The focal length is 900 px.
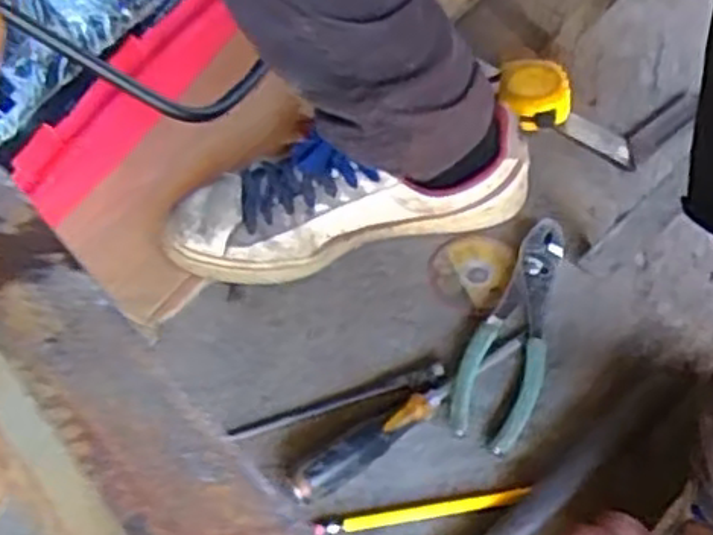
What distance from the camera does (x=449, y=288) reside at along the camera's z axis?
676mm

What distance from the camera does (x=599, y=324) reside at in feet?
2.14

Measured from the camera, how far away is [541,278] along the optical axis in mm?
668

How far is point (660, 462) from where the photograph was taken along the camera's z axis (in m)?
0.55

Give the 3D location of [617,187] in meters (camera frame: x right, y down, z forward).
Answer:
(0.210, -0.064, 0.727)

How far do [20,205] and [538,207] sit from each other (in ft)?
1.69

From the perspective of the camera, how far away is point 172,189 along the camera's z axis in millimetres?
788

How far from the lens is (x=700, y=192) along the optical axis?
401mm

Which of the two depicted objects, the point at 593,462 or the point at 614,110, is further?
the point at 614,110

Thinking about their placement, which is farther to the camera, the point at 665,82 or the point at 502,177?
the point at 665,82

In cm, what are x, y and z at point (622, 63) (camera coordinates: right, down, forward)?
(24.2, -18.6, 82.3)

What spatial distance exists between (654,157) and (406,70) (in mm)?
251

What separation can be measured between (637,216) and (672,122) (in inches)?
6.50

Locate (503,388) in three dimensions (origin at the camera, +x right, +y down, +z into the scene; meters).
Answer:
(0.101, 0.083, 0.619)

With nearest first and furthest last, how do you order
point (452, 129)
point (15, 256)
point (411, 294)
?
1. point (15, 256)
2. point (452, 129)
3. point (411, 294)

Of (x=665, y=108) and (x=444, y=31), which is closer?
(x=444, y=31)

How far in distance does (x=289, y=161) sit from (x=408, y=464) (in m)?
0.25

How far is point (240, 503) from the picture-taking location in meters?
0.20

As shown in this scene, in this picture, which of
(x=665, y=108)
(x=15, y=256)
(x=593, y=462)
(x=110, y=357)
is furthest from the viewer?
(x=665, y=108)

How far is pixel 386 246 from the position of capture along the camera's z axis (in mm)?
706

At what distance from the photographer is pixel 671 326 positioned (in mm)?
641

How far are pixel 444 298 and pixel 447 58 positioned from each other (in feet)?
0.58

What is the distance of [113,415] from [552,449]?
1.372 feet
